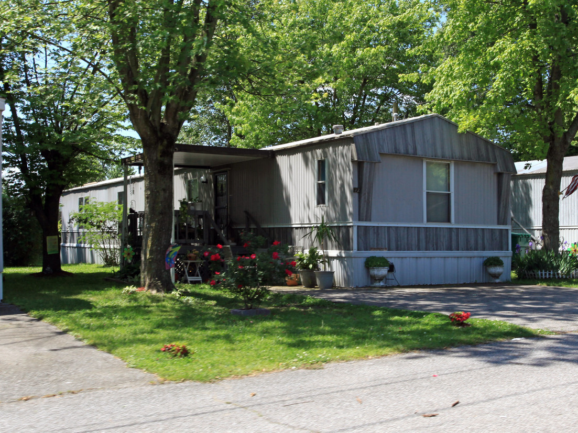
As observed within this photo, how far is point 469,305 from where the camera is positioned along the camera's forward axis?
419 inches

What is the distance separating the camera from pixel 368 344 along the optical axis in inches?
280

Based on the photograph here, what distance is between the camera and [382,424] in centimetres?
436

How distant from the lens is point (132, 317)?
356 inches

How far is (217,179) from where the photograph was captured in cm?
1829

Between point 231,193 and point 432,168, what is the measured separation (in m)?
5.89

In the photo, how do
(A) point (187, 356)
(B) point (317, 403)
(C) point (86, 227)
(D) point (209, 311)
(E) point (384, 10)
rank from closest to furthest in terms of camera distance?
(B) point (317, 403) < (A) point (187, 356) < (D) point (209, 311) < (C) point (86, 227) < (E) point (384, 10)

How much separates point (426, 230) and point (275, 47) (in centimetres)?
628

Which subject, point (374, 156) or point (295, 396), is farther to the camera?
point (374, 156)

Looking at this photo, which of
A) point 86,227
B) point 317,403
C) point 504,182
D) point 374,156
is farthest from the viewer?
point 86,227

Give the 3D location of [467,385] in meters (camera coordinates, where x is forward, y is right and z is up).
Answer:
(5.40, 1.62, -1.54)

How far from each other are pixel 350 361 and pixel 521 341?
2481 mm

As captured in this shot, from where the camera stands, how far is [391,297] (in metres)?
11.9

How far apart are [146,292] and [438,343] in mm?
6243

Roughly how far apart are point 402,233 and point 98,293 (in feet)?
23.5

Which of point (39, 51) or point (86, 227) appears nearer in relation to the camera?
point (39, 51)

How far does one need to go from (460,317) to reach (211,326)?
11.3 ft

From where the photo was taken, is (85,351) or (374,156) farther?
(374,156)

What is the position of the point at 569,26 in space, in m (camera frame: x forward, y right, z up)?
(15.64, 7.41, 5.01)

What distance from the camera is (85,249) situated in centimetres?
2535

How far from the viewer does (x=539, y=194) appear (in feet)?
75.9

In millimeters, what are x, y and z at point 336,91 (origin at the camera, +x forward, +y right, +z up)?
(25323, 2030, 5329)

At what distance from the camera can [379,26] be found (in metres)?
27.1
